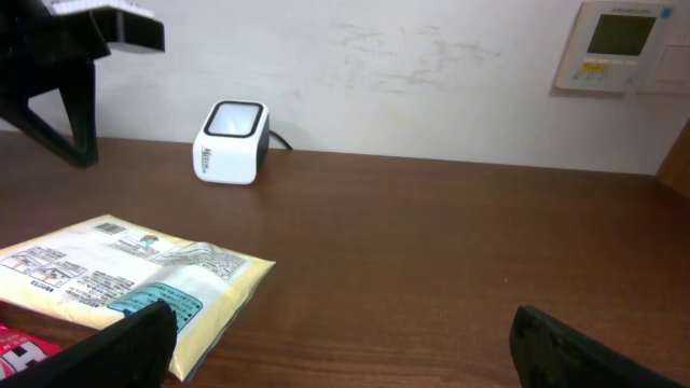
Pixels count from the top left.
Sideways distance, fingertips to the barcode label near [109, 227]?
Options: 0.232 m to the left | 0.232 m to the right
0.232 m to the left

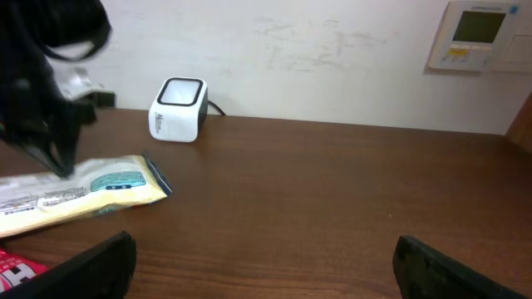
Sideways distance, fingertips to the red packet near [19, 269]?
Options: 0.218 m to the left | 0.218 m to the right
0.218 m to the left

